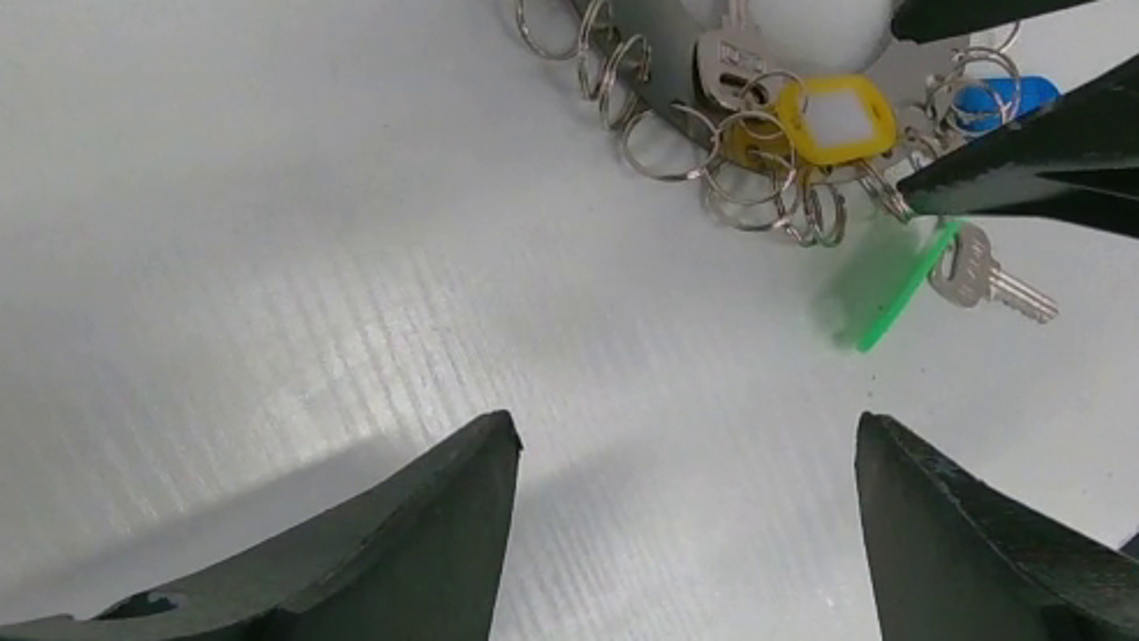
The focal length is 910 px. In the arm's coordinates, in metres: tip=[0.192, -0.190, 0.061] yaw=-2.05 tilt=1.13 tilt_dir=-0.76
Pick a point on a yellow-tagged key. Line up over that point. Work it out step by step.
Yellow-tagged key: at (839, 123)
Going straight down, the gripper lands at: (556, 445)
Offset right in the image ~ 0.068 m
Offset up in the image ~ 0.082 m
Image right, in the arm's axes = (cos(yaw), sin(yaw)) = (cos(-2.05), sin(-2.05)) = (-0.461, -0.887)
Image up, in the arm's axes = (-sin(yaw), cos(yaw)) = (0.887, -0.461)
Move = offset right * image right + offset up * image up = 0.068 * (-0.461, -0.887) + 0.082 * (0.887, -0.461) = (0.041, -0.098) m
Target = tip + move = (0.192, -0.190) + (0.041, -0.098) = (0.233, -0.288) m
Distance to move = sqrt(0.041**2 + (-0.098)**2) = 0.106 m
Lined up to begin with (within 0.02 m)? 0.106 >= 0.02, so no
